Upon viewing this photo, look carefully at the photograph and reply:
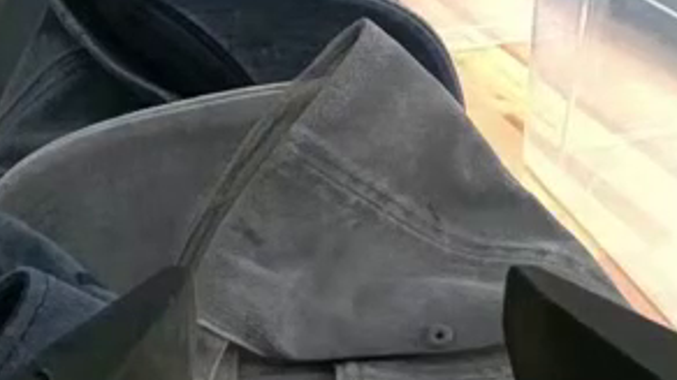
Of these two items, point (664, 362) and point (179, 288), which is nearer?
point (664, 362)

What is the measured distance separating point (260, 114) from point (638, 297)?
0.163m

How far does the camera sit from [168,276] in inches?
3.98

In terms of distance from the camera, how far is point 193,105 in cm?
24.6

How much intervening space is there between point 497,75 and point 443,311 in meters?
0.233

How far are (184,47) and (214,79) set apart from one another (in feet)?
0.059

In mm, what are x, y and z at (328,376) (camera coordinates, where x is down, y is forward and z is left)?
(60, 244, 4)

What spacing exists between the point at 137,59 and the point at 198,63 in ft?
0.087

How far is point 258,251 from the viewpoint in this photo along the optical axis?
0.242 metres

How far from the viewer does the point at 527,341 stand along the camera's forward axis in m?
0.100

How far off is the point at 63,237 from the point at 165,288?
16.5 centimetres

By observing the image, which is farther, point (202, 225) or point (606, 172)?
point (606, 172)

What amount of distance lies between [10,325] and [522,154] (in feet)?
0.917

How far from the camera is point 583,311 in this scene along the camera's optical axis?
0.089 m

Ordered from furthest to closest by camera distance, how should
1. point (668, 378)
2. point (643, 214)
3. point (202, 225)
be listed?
1. point (643, 214)
2. point (202, 225)
3. point (668, 378)

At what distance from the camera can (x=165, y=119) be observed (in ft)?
0.809

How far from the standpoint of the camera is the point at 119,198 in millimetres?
248

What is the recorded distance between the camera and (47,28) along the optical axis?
314 mm

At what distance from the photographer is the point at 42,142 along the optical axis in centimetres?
31.0

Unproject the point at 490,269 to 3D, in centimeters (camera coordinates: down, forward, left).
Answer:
(2.6, 25.5, -5.0)

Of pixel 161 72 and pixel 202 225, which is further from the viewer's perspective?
pixel 161 72

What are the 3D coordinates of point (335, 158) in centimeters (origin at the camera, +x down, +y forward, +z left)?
(-1.0, 24.3, 0.2)

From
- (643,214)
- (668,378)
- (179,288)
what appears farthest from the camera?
(643,214)
